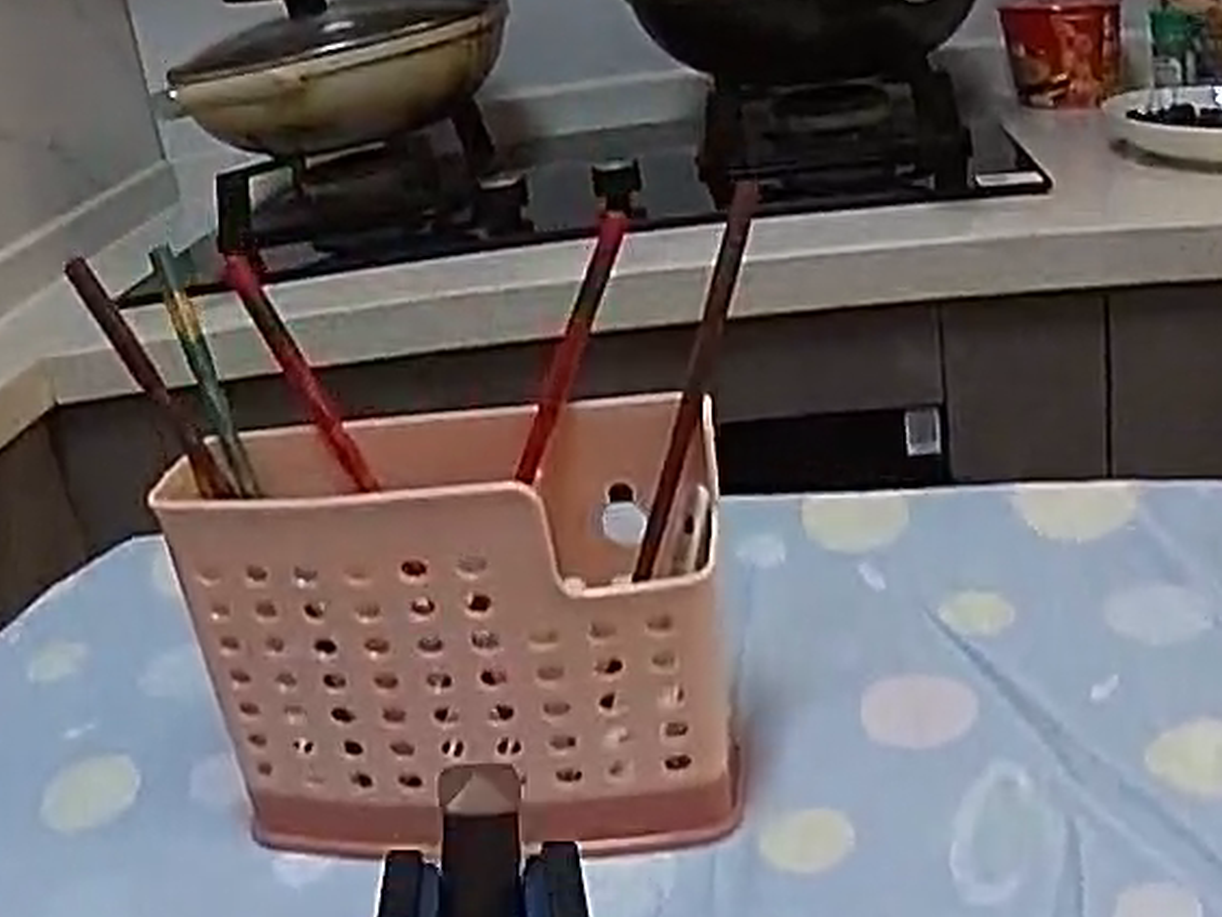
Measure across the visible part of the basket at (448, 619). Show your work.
Real span ~ 18.0 cm
Edge pixels: (203, 657), (718, 616)
Apparent span = sqrt((718 - 203)**2 + (657 - 616)**2) = 517 px
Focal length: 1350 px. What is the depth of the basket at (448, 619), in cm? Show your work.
Depth = focal length * real span / apparent span = 1350 * 18.0 / 517 = 47.0 cm
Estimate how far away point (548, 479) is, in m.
0.471
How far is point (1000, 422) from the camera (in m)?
0.899
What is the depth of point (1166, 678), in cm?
48.5
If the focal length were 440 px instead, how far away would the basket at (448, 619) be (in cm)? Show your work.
Depth = focal length * real span / apparent span = 440 * 18.0 / 517 = 15.3 cm
